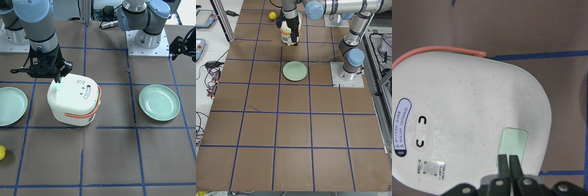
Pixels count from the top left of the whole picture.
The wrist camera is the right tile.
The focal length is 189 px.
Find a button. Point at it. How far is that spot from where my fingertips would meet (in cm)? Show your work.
Where the fingertips would meet: pixel (507, 167), depth ≈ 16.0 cm
Button: pixel (514, 141), depth ≈ 18.9 cm
Forward = object depth − fingertip depth = 18.9 − 16.0 = 2.9 cm
Right of the fingertips ≈ 0.9 cm
Down from the fingertips ≈ -1.5 cm
Total distance = √(forward² + right² + down²) = √(2.9² + 0.9² + (-1.5)²) = 3.4 cm
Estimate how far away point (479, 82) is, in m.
0.184
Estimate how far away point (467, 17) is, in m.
0.350
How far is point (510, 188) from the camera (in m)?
0.110
